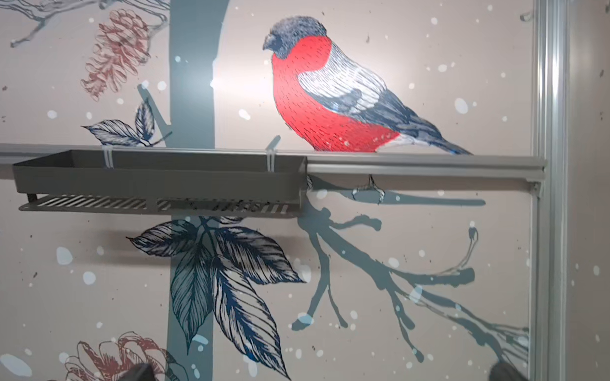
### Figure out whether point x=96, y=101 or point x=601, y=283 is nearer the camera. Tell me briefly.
Closer: point x=601, y=283

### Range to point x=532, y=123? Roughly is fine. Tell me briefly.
About 56 cm from the camera.

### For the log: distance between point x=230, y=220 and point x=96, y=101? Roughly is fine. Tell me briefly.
33 cm

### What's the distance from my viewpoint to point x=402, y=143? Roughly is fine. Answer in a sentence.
It's about 59 cm away.

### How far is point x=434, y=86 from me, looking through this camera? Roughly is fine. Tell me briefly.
Close to 58 cm.

